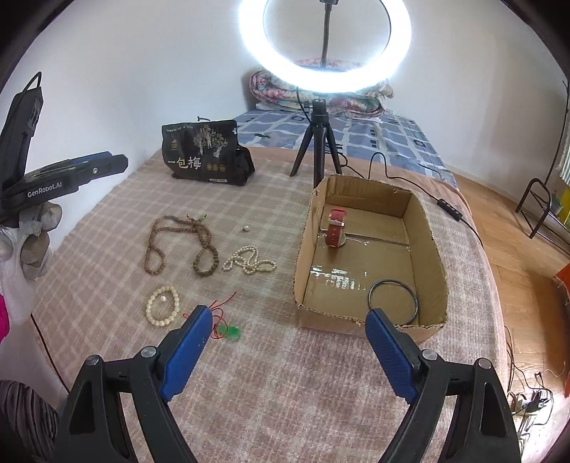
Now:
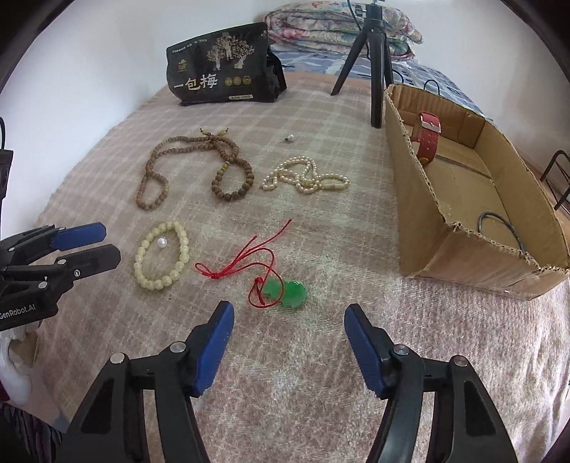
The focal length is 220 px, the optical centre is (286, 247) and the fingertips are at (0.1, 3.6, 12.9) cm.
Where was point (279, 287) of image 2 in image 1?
[225, 329]
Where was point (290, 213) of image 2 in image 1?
[237, 287]
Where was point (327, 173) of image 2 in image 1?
[264, 259]
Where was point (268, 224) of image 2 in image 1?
[224, 293]
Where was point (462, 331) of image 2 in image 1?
[340, 362]
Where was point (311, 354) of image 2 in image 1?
[239, 364]
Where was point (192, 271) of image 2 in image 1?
[181, 317]
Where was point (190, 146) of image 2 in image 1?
[179, 227]
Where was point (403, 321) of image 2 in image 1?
[294, 352]
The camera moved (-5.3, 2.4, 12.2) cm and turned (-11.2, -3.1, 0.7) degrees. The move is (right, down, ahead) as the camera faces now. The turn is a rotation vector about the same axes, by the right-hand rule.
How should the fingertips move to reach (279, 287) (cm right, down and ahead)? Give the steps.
Match in image 1: (225, 329)
Lens distortion: too large to triangulate
Depth ≈ 13.9 cm
Right of the camera = (x - centre x) · depth / focal length = (279 - 286) · 13.9 / 220 = -0.4 cm
Down from the camera = (y - centre y) · depth / focal length = (287 - 247) · 13.9 / 220 = 2.5 cm
Offset = (right, down, depth) - fingertips = (-0.4, 2.5, 13.9) - (0.1, 3.6, 12.9) = (-0.5, -1.1, 1.0) cm
Between the fingers? maybe
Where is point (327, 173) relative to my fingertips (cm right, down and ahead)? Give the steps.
Match in image 1: (264, 259)
Lens distortion: too large to triangulate
Depth ≈ 19.5 cm
Right of the camera ≈ 3.8 cm
Down from the camera ≈ -6.9 cm
Offset = (right, down, depth) - fingertips = (3.8, -6.9, 19.5) - (0.1, 3.6, 12.9) = (3.7, -10.5, 6.6) cm
Between the fingers? no
